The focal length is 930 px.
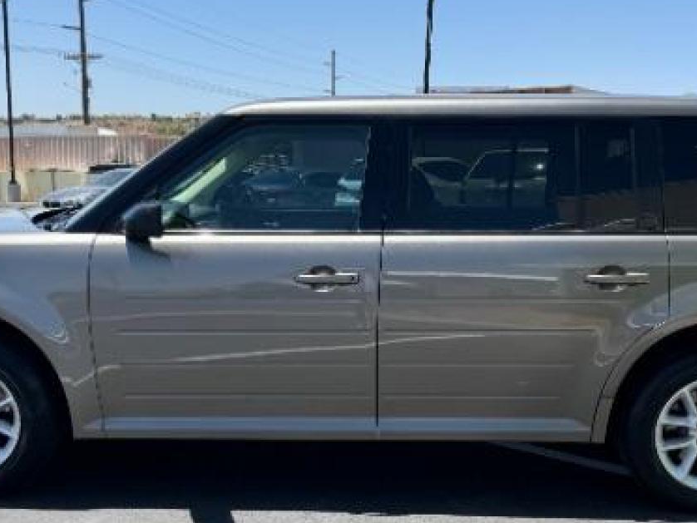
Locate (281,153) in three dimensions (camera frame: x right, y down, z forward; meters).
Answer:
(-0.31, -0.50, 4.32)

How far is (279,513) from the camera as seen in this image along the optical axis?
424 centimetres

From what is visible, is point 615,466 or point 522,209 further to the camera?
point 615,466

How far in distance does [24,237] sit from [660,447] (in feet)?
10.1

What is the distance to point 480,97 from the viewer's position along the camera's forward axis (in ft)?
14.0

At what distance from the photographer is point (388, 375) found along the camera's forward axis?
13.7 ft

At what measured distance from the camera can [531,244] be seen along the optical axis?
4116mm

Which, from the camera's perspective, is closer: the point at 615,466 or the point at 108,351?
the point at 108,351

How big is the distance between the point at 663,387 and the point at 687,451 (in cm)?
34

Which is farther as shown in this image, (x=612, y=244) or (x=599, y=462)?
(x=599, y=462)

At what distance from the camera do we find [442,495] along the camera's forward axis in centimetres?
451

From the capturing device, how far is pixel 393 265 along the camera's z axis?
13.5ft

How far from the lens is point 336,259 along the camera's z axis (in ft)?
13.5

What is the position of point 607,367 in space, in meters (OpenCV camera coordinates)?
(1.17, 0.48, 4.16)

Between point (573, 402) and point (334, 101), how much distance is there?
1.77 meters

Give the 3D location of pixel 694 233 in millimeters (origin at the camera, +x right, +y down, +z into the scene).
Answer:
(1547, -126, 4152)

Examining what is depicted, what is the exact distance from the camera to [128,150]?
41435 mm

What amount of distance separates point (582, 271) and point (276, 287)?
1353 mm

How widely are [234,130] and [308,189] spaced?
0.44 m

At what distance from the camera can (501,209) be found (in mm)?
4196

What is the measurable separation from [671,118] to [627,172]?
12.8 inches
